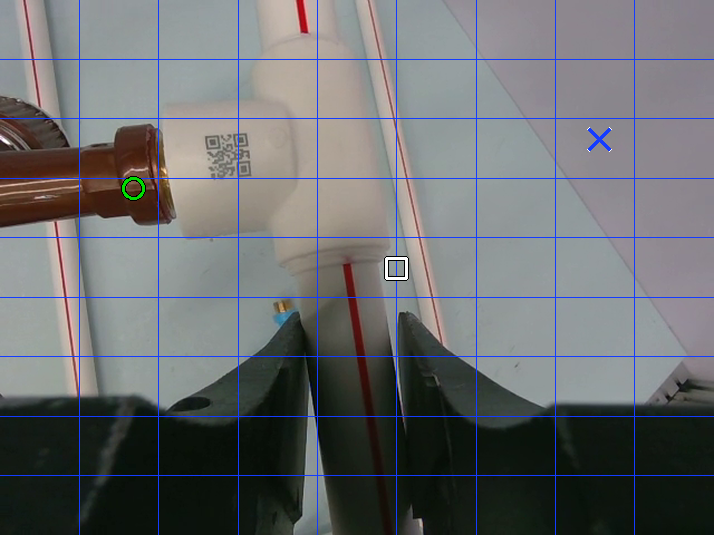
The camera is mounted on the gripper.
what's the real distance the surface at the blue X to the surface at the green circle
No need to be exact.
That's roughly 23 inches.

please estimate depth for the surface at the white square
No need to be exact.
About 21 inches.

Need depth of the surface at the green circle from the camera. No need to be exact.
5 inches, roughly.

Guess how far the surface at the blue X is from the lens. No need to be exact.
Close to 22 inches.

